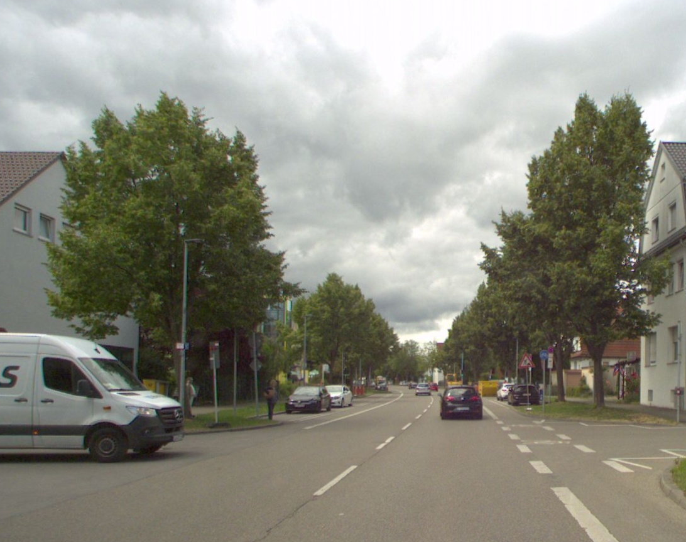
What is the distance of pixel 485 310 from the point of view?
202 feet

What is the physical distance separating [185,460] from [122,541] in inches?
268

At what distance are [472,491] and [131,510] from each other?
14.1 ft

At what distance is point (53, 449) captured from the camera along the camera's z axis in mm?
13070

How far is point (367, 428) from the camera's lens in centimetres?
2044

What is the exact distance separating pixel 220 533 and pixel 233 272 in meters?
16.9

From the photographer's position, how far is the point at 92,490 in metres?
9.48

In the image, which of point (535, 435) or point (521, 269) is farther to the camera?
point (521, 269)

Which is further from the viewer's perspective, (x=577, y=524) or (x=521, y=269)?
(x=521, y=269)

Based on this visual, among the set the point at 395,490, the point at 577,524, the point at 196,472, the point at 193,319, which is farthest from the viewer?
the point at 193,319

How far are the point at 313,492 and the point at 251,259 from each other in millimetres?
15028

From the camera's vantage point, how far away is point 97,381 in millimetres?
13271

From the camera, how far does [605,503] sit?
668cm

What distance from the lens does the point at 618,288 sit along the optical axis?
82.1 feet

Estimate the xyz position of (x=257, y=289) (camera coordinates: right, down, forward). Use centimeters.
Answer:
(-266, 71, 2185)

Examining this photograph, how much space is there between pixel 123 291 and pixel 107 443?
8296 millimetres

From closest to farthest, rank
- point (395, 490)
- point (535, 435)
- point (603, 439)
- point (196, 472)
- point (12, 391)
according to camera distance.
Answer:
point (395, 490) → point (196, 472) → point (12, 391) → point (603, 439) → point (535, 435)

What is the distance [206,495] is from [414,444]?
729 cm

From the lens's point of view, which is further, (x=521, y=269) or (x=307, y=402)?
(x=307, y=402)

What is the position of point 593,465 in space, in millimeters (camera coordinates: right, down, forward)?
(4498, 3385, 9949)

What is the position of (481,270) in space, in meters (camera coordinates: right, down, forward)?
(6.51, -0.06, 27.84)

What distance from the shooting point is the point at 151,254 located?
74.4ft

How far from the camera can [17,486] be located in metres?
10.3
